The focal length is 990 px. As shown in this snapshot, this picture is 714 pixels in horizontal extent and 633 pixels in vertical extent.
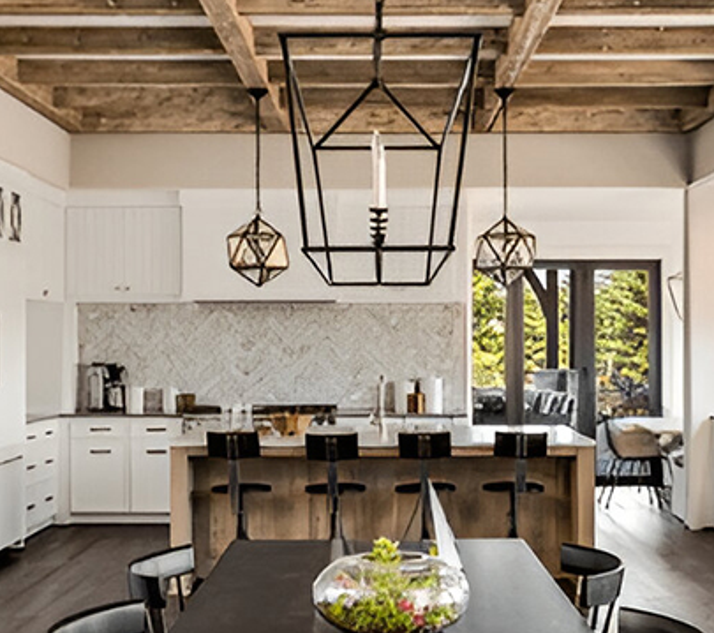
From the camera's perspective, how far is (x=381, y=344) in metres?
8.16

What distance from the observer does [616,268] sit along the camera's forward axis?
33.9 feet

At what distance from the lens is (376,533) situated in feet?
18.7

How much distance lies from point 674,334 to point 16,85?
6.80m

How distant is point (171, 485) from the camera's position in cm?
545

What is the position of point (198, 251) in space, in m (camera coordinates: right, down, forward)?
(-1.24, -0.51, 7.85)

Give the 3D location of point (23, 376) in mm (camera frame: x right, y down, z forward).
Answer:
(-2278, 415, 6852)

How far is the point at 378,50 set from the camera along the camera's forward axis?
2205 mm

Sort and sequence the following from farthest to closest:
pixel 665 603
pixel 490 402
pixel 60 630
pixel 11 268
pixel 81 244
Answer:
pixel 490 402
pixel 81 244
pixel 11 268
pixel 665 603
pixel 60 630

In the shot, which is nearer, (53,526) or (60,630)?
(60,630)

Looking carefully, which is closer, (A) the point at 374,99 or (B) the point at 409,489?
(B) the point at 409,489

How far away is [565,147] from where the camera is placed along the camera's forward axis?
760 cm

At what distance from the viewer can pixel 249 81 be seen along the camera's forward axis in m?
6.11

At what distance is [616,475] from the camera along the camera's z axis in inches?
396

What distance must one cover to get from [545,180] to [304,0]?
3.13 meters

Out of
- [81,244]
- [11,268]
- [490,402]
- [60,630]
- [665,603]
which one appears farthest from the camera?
[490,402]

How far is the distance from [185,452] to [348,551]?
262 cm

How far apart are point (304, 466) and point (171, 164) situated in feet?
10.1

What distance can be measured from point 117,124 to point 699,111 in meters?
4.27

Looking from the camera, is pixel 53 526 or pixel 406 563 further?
pixel 53 526

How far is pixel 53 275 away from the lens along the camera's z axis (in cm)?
777

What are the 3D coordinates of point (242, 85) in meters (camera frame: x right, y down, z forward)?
(-0.72, -1.44, 6.35)

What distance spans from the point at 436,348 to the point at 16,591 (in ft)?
12.4
